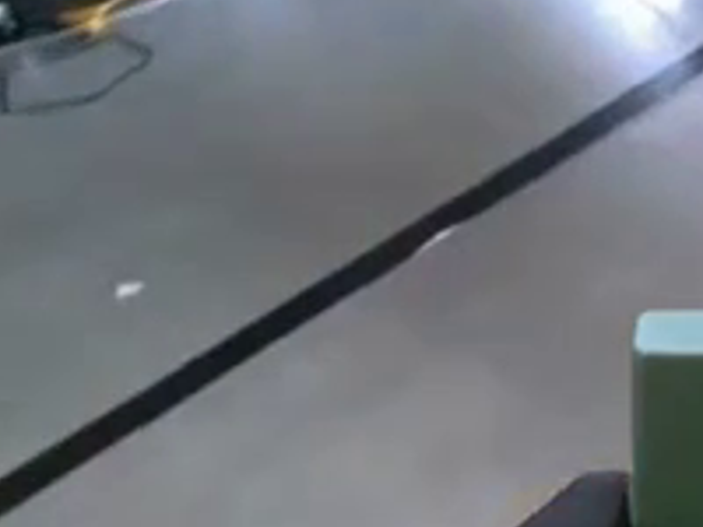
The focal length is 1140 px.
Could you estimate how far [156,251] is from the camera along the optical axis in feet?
6.766

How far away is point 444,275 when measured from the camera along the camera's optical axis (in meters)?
1.800

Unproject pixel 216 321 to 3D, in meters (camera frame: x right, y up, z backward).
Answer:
(-0.195, -0.092, -1.865)

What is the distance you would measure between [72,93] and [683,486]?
8.605 ft

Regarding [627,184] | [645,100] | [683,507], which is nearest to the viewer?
[683,507]

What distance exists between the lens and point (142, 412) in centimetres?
174.7

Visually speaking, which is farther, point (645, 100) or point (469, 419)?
point (645, 100)

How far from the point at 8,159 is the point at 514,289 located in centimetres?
116.3

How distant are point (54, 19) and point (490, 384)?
5.604ft

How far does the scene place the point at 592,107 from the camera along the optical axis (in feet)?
6.819

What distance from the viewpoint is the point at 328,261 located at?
191.5 centimetres

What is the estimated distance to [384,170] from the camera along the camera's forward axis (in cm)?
208.5

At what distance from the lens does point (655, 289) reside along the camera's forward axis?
5.399 ft

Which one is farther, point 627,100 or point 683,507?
point 627,100

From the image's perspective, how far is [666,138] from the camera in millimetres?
1948

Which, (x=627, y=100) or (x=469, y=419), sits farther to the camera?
(x=627, y=100)

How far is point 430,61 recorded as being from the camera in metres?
2.365

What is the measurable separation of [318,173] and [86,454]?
67.4 cm

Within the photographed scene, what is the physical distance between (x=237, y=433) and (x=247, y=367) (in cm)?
13.9

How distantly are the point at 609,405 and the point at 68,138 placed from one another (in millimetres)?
1375

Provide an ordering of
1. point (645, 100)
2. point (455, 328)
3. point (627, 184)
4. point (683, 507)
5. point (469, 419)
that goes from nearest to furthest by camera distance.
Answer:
point (683, 507) → point (469, 419) → point (455, 328) → point (627, 184) → point (645, 100)

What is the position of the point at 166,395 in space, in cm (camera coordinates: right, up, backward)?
(-25.3, -19.3, -175.9)

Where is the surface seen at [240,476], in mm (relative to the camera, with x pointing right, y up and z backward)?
(-138, -283, -1580)
